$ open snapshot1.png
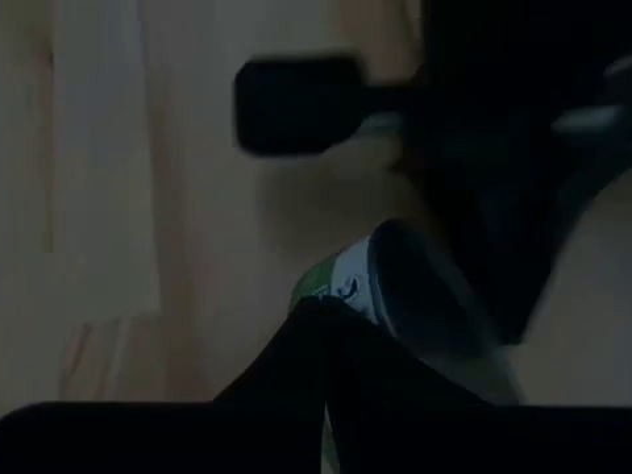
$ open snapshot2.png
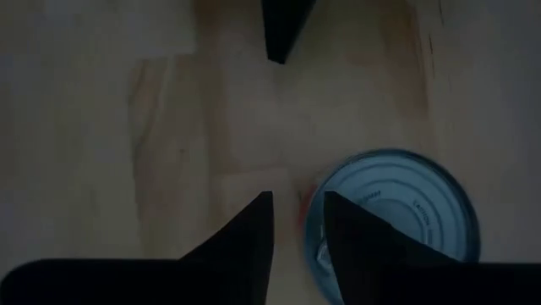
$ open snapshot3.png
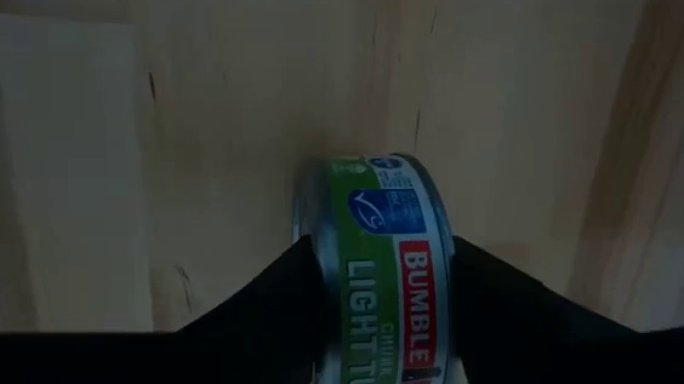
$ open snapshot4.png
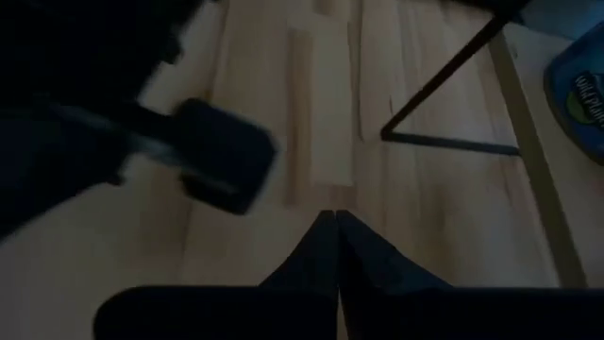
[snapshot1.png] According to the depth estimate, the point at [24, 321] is 167 millimeters from the camera.
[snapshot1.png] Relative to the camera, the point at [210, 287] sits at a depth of 177 millimeters.
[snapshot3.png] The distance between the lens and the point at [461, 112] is 167 millimeters.
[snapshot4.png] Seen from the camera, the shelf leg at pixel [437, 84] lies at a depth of 256 millimeters.
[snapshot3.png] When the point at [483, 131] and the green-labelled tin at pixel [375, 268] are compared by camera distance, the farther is the point at [483, 131].
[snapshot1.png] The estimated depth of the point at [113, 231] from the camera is 179 millimeters.
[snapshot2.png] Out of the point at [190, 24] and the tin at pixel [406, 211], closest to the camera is the tin at pixel [406, 211].
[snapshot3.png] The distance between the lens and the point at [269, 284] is 74 millimeters.
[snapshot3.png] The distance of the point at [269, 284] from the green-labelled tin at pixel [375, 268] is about 25 millimeters.
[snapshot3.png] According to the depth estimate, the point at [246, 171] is 155 millimeters from the camera.
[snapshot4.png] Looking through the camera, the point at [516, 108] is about 170 millimeters away.
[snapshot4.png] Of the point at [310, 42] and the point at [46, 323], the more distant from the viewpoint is the point at [310, 42].
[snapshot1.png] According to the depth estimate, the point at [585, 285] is 190 millimeters from the camera.
